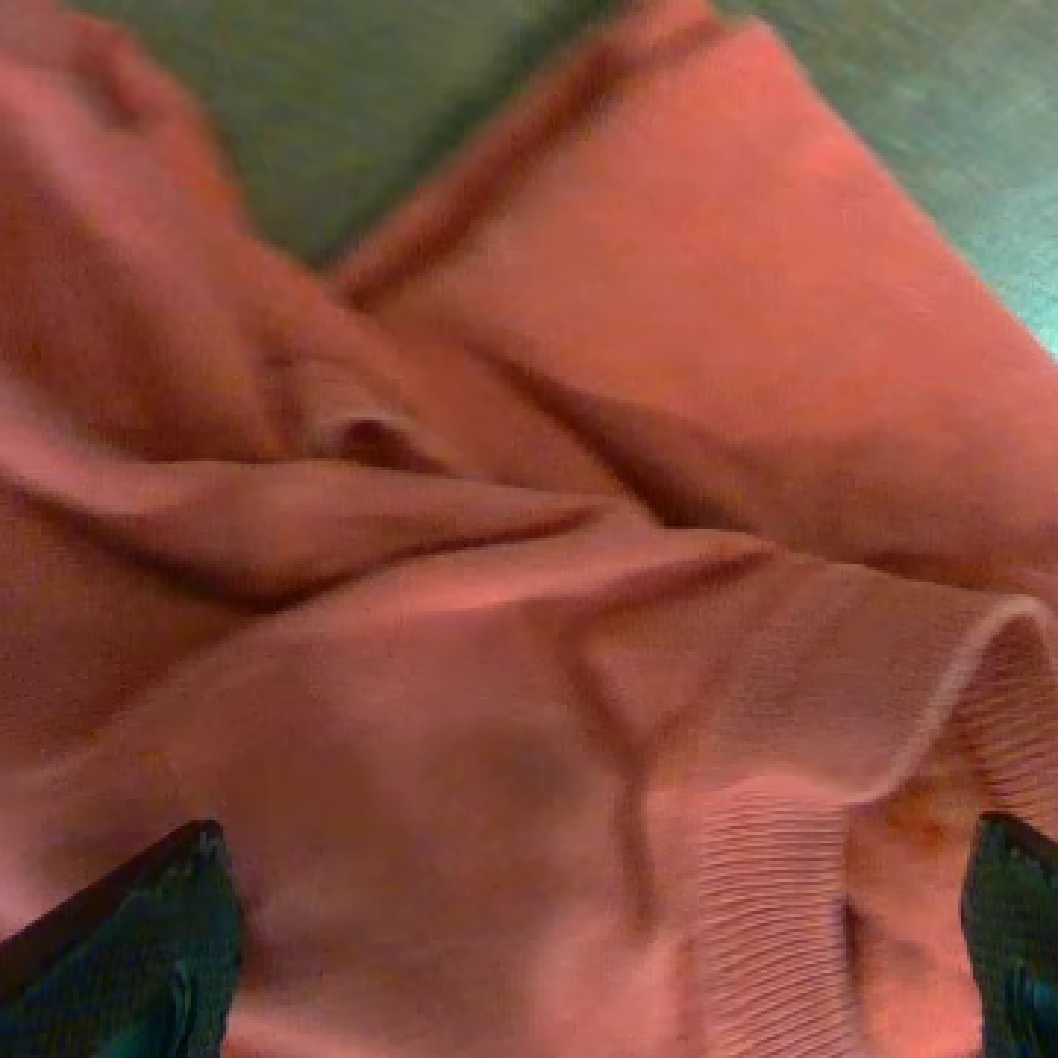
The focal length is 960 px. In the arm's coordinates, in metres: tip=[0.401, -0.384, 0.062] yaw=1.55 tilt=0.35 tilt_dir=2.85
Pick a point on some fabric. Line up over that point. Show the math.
Fabric: at (504, 559)
Spot straight below the gripper: (576, 758)
Error right in the image ≈ -0.010 m
Error up in the image ≈ 0.025 m
Image right, in the arm's axes = (cos(yaw), sin(yaw)) = (cos(1.55), sin(1.55)) = (0.021, 1.000)
Image up, in the arm's axes = (-sin(yaw), cos(yaw)) = (-1.000, 0.021)
Move = error right × image right + error up × image up = -0.010 × (0.021, 1.000) + 0.025 × (-1.000, 0.021) = (-0.025, -0.009) m
Target = tip + move = (0.401, -0.384) + (-0.025, -0.009) = (0.376, -0.393) m
Distance to move = √((-0.025)² + (-0.009)²) = 0.027 m
Already lined up (within 0.02 m)? 0.027 ≥ 0.02, so no
